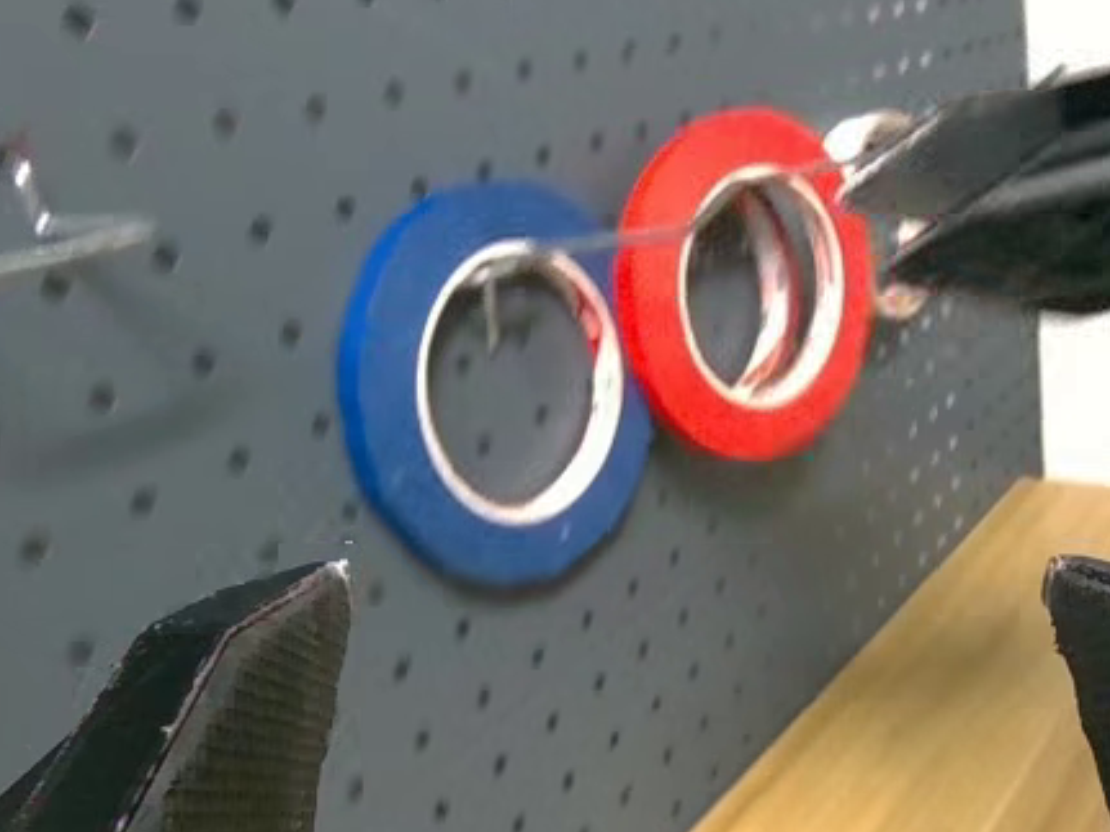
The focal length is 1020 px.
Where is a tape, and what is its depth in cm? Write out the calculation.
Pixel: (748, 148)
Opposite edges: (744, 109), (744, 457)
Span in the image = 457 − 109 = 348 px
Physical span ≈ 11.5 cm
Depth = focal length × physical span / span in the image = 1020 × 11.5 / 348 = 33.7 cm
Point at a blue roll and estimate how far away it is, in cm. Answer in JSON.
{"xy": [490, 542], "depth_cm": 28.6}
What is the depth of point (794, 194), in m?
0.35
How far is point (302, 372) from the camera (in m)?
0.25
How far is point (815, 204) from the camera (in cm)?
35.5
